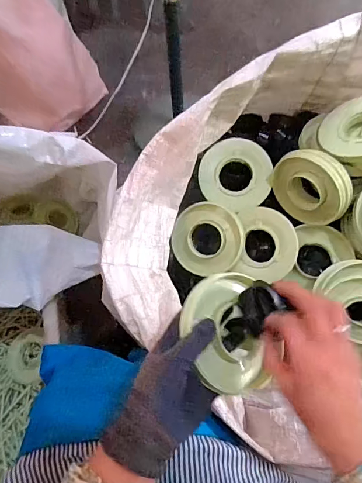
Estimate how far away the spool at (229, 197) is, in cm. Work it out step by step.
Edge pixels: (197, 174), (272, 174)
Actual size ≈ 13.6 cm
Size in pixels = 272 - 197 = 75 px
Focal length ≈ 370 px
Depth = focal length × actual size / size in pixels = 370 × 13.6 / 75 = 67.1 cm
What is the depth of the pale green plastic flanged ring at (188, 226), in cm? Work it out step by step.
Edge pixels: (205, 201), (205, 277)
Actual size ≈ 13.6 cm
Size in pixels = 277 - 201 = 76 px
Depth = focal length × actual size / size in pixels = 370 × 13.6 / 76 = 66.2 cm
